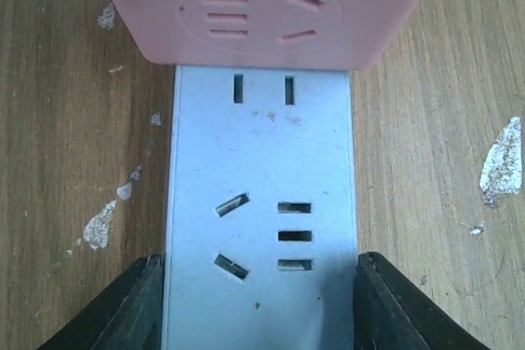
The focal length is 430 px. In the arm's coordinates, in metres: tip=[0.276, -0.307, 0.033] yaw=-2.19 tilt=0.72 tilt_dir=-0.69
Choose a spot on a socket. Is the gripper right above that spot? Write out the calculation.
Socket: at (262, 230)
Spot straight below the gripper: (260, 283)
Gap right in the picture: about 0.000 m
Gap up in the picture: about 0.012 m
Picture right, in the arm's axes = (cos(yaw), sin(yaw)) = (cos(-2.19), sin(-2.19)) = (-0.580, -0.814)
Picture up, in the arm's axes = (-sin(yaw), cos(yaw)) = (0.814, -0.580)
Move = gap right * picture right + gap up * picture up = 0.000 * (-0.580, -0.814) + 0.012 * (0.814, -0.580) = (0.010, -0.007) m
Goal = tip + move = (0.276, -0.307) + (0.010, -0.007) = (0.286, -0.314) m
Distance to move = sqrt(0.010^2 + (-0.007)^2) = 0.012 m
Lined up (within 0.02 m)? 0.012 < 0.02, so yes
